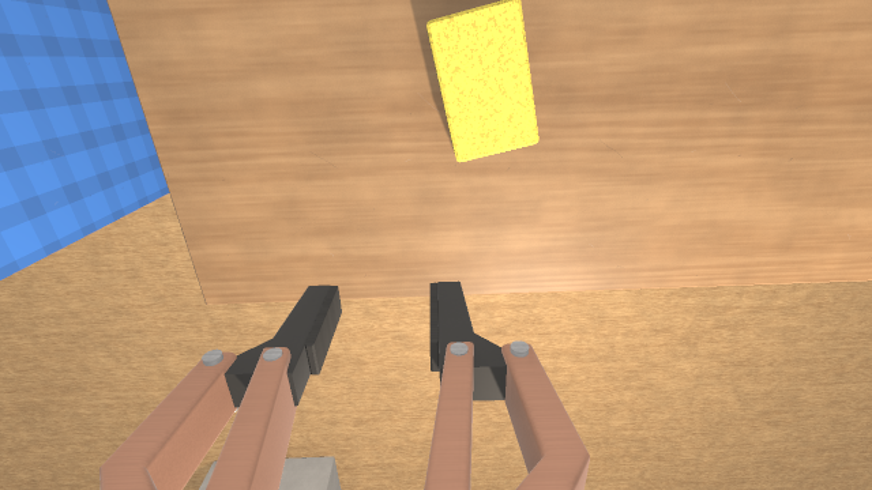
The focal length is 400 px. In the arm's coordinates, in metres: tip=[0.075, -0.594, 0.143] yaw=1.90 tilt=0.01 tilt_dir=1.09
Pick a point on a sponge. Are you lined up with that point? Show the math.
Sponge: at (485, 79)
Going straight down, the gripper lands at: (408, 166)
Offset right in the picture: about 0.056 m
Offset up in the picture: about 0.061 m
Picture right, in the arm's axes = (cos(yaw), sin(yaw)) = (cos(1.90), sin(1.90)) = (-0.323, 0.946)
Picture up, in the arm's axes = (-sin(yaw), cos(yaw)) = (-0.946, -0.323)
Move = offset right * picture right + offset up * picture up = 0.056 * (-0.323, 0.946) + 0.061 * (-0.946, -0.323) = (-0.076, 0.033) m
New position = tip + move = (0.075, -0.594) + (-0.076, 0.033) = (-0.001, -0.561) m
Distance to move = sqrt((-0.076)^2 + 0.033^2) = 0.083 m
Lined up (within 0.02 m)? 0.083 >= 0.02, so no
